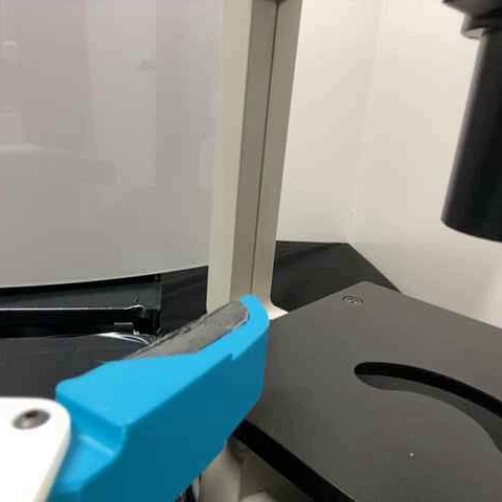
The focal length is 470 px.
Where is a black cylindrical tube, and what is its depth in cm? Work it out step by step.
Pixel: (493, 201)
Opposite edges: (491, 30), (491, 238)
Size in pixels = 238 - 30 = 208 px
Actual size: about 7.4 cm
Distance = focal length * actual size / size in pixels = 470 * 7.4 / 208 = 16.7 cm
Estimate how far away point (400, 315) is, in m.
0.33
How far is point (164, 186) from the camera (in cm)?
43.9
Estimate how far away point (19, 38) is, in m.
0.35
